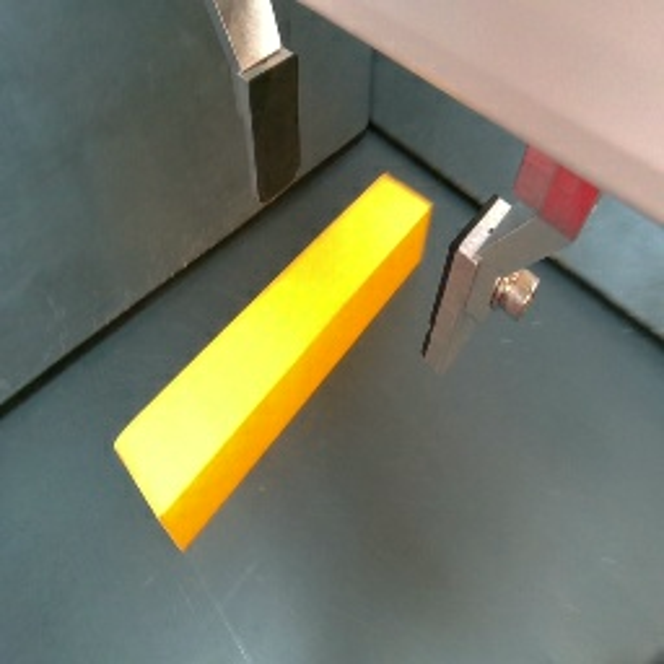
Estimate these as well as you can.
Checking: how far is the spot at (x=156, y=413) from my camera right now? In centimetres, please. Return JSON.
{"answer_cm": 18.4}

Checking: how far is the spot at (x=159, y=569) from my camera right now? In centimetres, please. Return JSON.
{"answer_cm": 18.7}

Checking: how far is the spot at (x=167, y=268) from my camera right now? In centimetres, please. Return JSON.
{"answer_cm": 26.1}

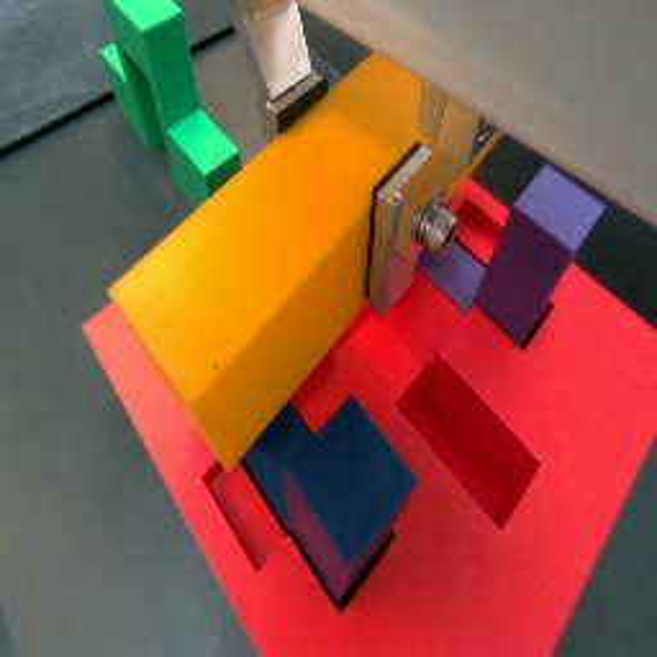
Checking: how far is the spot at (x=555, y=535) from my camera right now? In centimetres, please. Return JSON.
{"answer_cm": 17.1}

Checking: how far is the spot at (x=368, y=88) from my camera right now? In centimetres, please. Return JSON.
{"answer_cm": 13.7}

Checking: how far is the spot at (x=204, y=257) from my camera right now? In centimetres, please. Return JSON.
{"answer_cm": 10.6}

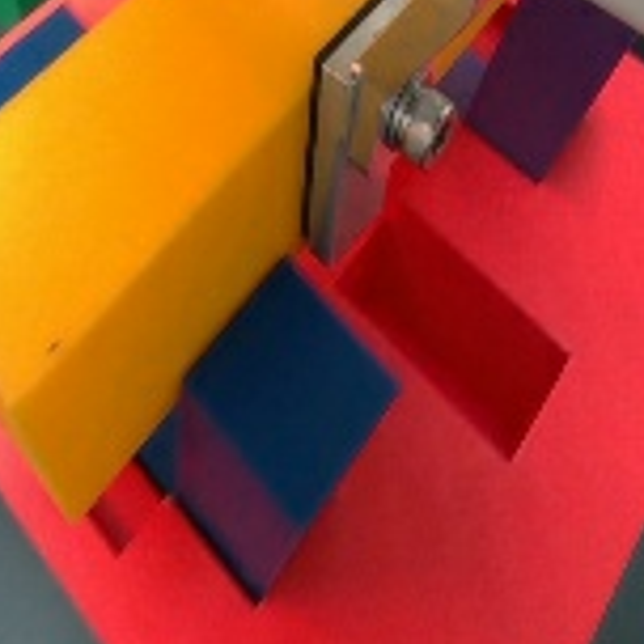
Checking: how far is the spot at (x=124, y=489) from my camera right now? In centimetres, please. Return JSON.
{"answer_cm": 17.7}

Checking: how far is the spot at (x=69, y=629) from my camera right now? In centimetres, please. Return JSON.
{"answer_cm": 20.4}

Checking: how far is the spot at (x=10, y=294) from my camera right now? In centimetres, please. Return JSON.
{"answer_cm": 8.9}

